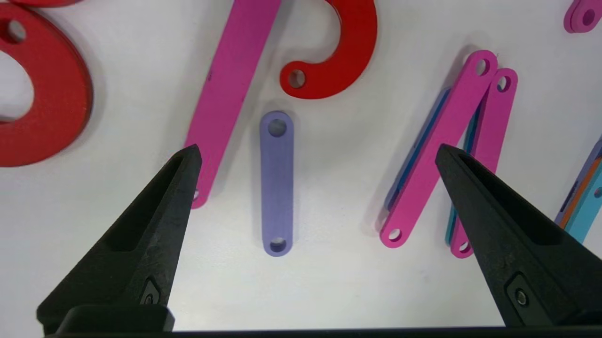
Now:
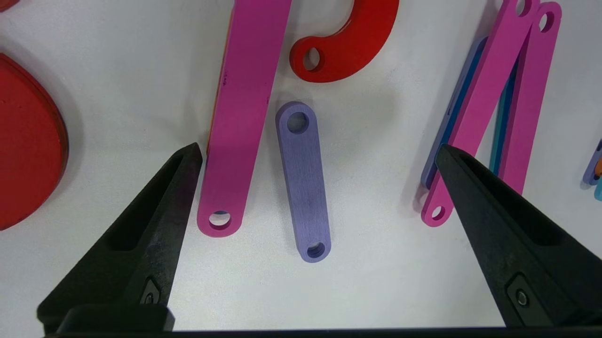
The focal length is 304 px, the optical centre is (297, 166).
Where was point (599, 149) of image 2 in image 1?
[560, 211]
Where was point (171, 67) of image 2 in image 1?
[184, 65]
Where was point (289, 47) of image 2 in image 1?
[280, 67]
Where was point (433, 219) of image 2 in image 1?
[391, 240]
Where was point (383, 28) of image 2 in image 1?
[360, 65]
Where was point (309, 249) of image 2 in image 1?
[272, 243]
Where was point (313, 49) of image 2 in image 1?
[300, 71]
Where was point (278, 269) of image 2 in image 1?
[242, 256]
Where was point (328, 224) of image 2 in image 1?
[293, 224]
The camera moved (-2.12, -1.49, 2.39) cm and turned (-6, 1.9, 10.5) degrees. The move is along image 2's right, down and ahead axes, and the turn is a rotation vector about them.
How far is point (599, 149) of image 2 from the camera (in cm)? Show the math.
Same point in image 1: (560, 211)
Lens distortion: small
Corrected for the turn = (560, 211) rotated by (6, -1.9, -10.5) degrees = (543, 132)
Disparity in x = 543 − 599 = -56 px
Pixels from centre = 543 − 297 = 246 px
Depth = (focal length × move right − pixels from centre × move ahead) / disparity = (304 × (-2.12) − 246 × 2.39) / (-56) = (-644.48 − 587.94) / (-56) = -1232.42 / (-56) = 22.0 cm
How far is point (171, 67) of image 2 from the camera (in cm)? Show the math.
Same point in image 1: (184, 65)
Lens distortion: small
Corrected for the turn = (184, 65) rotated by (6, -1.9, -10.5) degrees = (147, 52)
Disparity in x = 147 − 171 = -24 px
Pixels from centre = 147 − 297 = -150 px
Depth = (focal length × move right − pixels from centre × move ahead) / disparity = (304 × (-2.12) − (-150) × 2.39) / (-24) = (-644.48 − (-358.5)) / (-24) = -285.98 / (-24) = 11.9 cm
